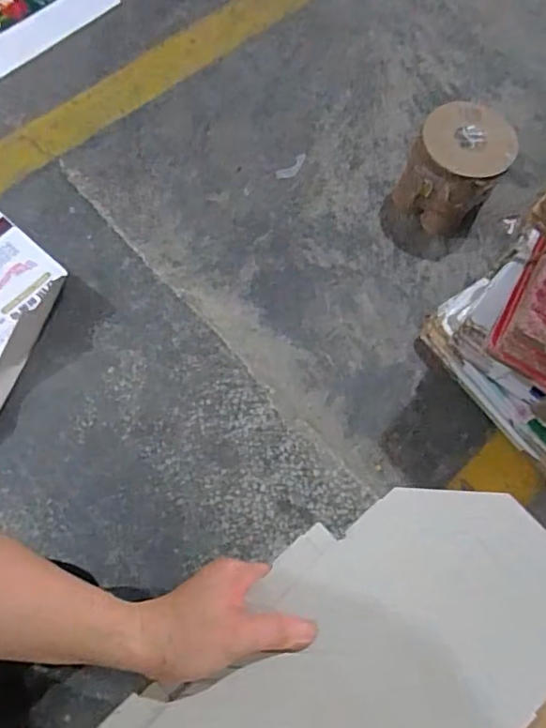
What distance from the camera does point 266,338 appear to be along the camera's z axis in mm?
1357

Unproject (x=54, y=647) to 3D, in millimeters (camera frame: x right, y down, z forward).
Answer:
(-135, 176, 343)

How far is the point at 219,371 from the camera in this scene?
1.32 meters

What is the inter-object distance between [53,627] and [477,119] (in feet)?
4.42

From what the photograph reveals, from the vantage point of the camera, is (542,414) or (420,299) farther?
(420,299)

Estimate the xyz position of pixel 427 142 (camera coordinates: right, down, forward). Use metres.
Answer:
(0.373, -0.536, 1.339)

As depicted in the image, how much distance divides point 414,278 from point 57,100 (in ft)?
3.88

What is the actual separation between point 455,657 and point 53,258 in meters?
1.34

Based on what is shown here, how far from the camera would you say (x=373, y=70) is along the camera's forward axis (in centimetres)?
165.5

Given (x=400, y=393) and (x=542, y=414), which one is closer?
(x=542, y=414)

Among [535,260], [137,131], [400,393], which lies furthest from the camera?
[137,131]

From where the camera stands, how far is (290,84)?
65.87 inches

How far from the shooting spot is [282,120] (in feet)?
5.40

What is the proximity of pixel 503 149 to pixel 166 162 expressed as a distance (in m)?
0.87

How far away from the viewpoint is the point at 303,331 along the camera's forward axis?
53.83 inches

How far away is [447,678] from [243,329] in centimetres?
105.4

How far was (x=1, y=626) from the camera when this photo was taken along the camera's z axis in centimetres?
33.2

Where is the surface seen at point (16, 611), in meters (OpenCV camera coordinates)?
(-0.155, 0.149, 0.335)

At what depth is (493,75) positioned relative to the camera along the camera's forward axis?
164.7 centimetres

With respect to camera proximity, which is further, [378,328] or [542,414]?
[378,328]

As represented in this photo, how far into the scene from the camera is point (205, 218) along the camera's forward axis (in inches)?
58.32

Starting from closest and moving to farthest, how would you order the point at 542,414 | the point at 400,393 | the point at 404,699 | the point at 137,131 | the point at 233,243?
the point at 404,699 → the point at 542,414 → the point at 400,393 → the point at 233,243 → the point at 137,131

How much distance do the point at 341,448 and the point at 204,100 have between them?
1.11 meters
